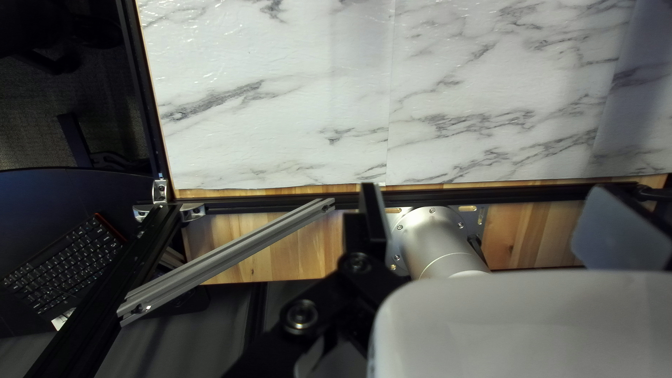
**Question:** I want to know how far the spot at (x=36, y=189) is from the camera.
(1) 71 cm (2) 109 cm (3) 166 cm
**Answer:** 1

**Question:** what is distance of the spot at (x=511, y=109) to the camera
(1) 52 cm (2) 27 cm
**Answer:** 1

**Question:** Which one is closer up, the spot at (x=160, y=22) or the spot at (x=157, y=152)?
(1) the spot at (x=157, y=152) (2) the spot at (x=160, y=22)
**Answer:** 2

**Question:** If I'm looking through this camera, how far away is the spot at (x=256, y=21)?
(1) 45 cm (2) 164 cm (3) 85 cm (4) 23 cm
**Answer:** 1

